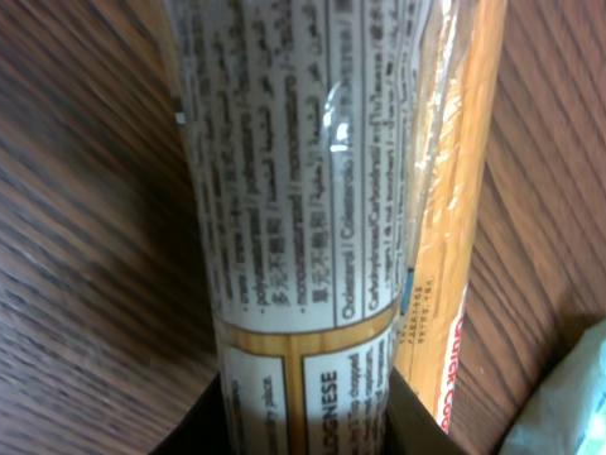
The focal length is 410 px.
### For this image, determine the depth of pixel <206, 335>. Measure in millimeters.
103

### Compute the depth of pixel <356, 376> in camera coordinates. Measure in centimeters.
5.7

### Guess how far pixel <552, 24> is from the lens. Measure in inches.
4.6

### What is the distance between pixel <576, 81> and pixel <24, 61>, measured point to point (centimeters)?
14.7

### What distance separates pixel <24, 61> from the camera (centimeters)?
7.2

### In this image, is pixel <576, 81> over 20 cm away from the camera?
No.

